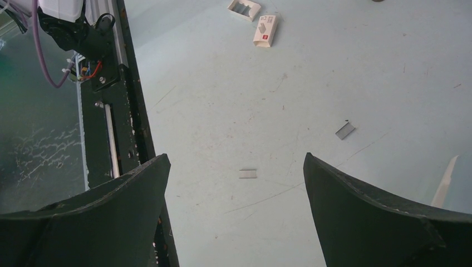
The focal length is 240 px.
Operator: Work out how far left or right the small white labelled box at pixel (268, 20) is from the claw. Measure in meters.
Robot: Right: 0.056 meters
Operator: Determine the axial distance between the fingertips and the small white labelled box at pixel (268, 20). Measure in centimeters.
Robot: About 34.1 centimeters
